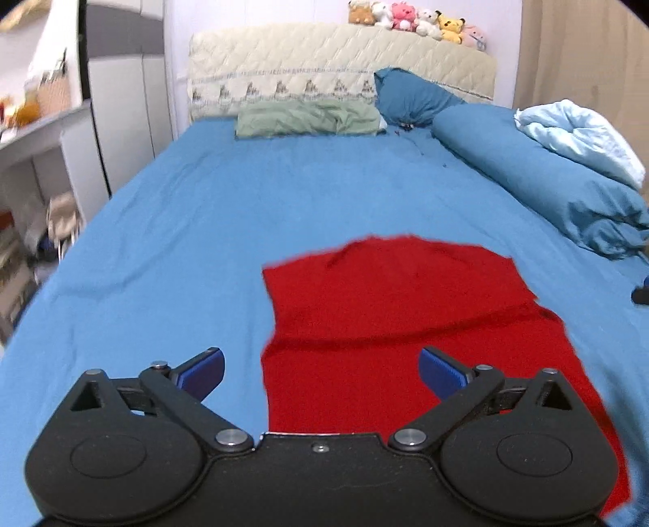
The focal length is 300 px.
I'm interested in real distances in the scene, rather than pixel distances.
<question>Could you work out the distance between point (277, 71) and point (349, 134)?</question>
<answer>0.602 m.</answer>
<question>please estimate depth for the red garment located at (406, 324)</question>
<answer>0.369 m.</answer>
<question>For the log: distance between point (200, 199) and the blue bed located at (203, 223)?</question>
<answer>0.123 m.</answer>
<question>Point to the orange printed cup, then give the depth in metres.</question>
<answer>Orange printed cup not found.</answer>
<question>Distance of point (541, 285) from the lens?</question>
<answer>0.425 m.</answer>
